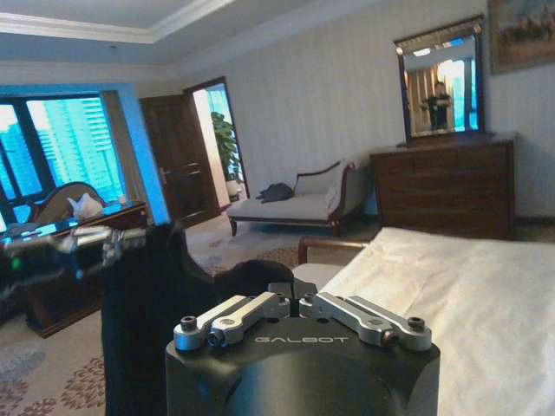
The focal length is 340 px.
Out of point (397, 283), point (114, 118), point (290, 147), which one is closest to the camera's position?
point (397, 283)

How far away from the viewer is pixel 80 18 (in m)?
3.051

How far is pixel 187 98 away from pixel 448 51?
3.562m

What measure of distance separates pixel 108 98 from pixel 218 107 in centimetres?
155.3

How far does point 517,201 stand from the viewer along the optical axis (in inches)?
119.31

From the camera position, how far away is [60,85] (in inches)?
154.49

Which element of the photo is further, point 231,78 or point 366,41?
point 231,78

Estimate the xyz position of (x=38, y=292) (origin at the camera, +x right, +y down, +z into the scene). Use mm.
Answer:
(-1842, 640, 2646)

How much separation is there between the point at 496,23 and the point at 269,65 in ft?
7.658

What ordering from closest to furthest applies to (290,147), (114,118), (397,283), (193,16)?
(397,283) → (193,16) → (290,147) → (114,118)

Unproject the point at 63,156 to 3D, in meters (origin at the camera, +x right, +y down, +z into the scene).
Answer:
(-2.851, -0.747, 4.591)

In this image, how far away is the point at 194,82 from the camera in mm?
4960

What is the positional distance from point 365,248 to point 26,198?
4.499 m

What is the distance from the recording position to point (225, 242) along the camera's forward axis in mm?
4233

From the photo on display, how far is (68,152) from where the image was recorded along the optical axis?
182.07 inches

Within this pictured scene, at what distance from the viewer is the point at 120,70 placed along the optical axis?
4.370 metres

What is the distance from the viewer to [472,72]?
2.913 m

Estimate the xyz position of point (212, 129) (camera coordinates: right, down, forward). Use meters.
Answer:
(-0.974, -1.322, 5.493)

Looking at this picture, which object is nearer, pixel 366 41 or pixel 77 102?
pixel 366 41

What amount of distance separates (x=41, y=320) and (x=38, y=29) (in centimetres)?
245.8

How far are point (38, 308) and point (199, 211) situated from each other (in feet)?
9.465

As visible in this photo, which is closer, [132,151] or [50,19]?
[50,19]

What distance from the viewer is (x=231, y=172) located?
6.186 meters
